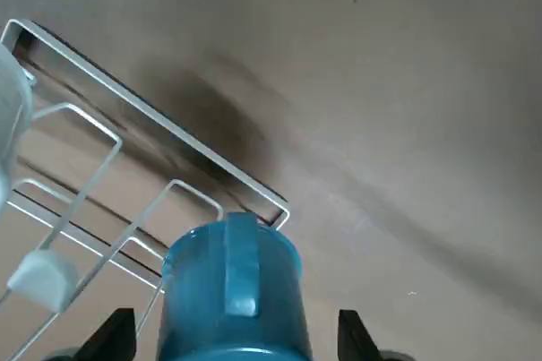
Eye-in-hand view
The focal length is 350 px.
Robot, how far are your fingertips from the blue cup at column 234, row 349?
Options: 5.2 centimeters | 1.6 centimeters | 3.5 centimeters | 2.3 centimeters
3.5 centimeters
